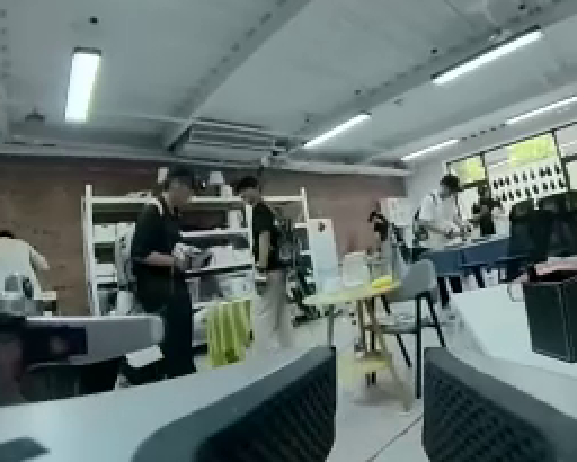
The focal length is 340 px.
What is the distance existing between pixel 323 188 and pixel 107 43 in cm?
349.0

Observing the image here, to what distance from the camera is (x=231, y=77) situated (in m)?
3.097

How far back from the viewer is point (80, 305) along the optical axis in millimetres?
4130

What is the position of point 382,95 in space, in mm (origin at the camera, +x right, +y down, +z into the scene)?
(1127, -1690, 3924)

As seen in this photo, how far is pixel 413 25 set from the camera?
2697 mm

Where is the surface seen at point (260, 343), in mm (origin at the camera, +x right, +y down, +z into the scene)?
(-256, 960, 2949)

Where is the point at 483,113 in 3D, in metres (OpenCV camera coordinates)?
(2.617, -1.581, 3.946)

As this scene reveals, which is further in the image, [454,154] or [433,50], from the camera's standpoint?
[454,154]

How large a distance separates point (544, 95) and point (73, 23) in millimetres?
5293

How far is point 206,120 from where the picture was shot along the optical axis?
14.574 feet

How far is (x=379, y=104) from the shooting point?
4035 millimetres

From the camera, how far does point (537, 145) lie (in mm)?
3569

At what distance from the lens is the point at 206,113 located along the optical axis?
431.0 cm

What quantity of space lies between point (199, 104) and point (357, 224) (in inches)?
112.43

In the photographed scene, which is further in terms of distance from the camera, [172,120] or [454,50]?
[172,120]

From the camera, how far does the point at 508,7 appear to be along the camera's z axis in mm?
2312

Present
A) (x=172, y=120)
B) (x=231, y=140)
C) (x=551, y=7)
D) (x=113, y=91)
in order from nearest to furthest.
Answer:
1. (x=551, y=7)
2. (x=113, y=91)
3. (x=172, y=120)
4. (x=231, y=140)

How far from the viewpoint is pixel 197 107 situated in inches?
144.16

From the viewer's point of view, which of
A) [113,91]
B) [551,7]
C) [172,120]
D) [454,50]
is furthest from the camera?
[172,120]

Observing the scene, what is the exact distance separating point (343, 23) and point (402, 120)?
2.255 meters

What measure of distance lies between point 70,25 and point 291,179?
3534mm

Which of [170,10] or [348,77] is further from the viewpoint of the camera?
[348,77]

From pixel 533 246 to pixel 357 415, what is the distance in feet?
4.963
